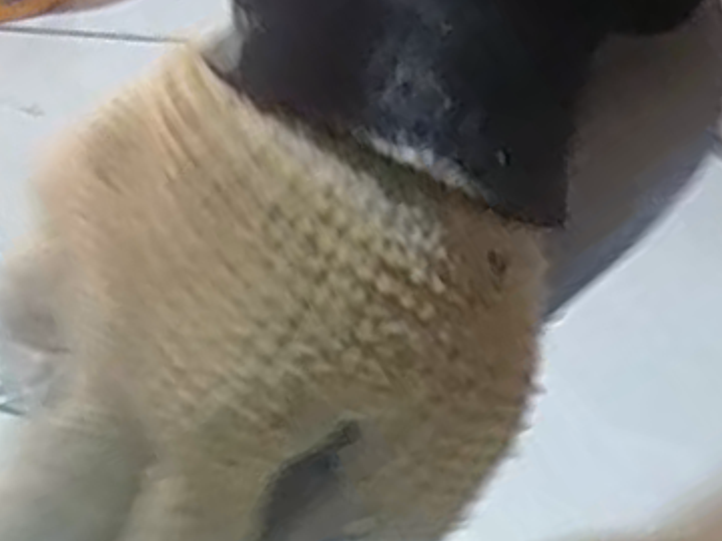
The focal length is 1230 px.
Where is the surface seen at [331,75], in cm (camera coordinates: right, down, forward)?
(-0.5, -3.6, 22.5)

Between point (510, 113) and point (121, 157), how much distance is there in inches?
3.18

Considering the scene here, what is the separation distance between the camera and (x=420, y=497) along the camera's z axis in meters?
0.250

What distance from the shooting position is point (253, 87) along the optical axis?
23.3 cm

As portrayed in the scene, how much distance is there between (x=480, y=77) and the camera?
21.9 centimetres

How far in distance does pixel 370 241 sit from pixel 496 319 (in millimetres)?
28

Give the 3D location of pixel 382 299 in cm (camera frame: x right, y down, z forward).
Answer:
(0.3, 0.5, 22.5)

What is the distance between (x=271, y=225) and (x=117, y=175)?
0.142 feet

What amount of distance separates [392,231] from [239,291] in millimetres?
30

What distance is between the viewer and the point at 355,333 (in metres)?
0.226

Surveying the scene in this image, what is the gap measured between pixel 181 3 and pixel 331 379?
1.955 feet

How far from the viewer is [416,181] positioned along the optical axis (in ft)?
0.722

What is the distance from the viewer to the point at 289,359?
8.96 inches

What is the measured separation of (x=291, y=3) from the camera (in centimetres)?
23.1

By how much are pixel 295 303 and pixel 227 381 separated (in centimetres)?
2.0

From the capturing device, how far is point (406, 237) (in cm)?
22.3

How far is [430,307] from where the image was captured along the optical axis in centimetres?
22.7

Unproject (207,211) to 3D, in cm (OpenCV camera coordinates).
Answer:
(-2.8, -1.1, 22.8)
